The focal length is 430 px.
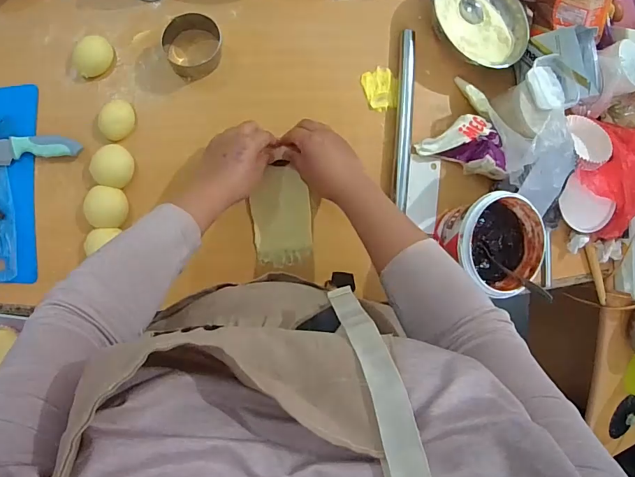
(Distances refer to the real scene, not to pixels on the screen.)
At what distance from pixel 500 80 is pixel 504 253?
288mm

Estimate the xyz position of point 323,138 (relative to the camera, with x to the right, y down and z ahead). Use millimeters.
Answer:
(8, -118, 498)

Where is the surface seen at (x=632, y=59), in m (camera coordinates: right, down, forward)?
(0.554, -0.284, 0.547)

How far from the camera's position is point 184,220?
1.344 feet

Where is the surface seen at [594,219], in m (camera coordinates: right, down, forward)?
(0.485, -0.019, 0.639)

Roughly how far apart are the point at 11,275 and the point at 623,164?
92.2 cm

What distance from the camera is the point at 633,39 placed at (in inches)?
22.52

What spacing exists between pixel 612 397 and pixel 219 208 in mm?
872

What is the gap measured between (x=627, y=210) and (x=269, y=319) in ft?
2.06

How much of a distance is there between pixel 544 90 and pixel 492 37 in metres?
0.14

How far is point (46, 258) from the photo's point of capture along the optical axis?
1.728ft

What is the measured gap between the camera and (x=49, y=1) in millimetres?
497

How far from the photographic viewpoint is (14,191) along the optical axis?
0.50 m

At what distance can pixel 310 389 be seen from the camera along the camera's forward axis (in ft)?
0.77

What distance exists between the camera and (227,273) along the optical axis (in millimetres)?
577

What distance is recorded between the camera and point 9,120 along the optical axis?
0.50 meters

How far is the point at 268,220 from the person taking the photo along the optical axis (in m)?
0.58
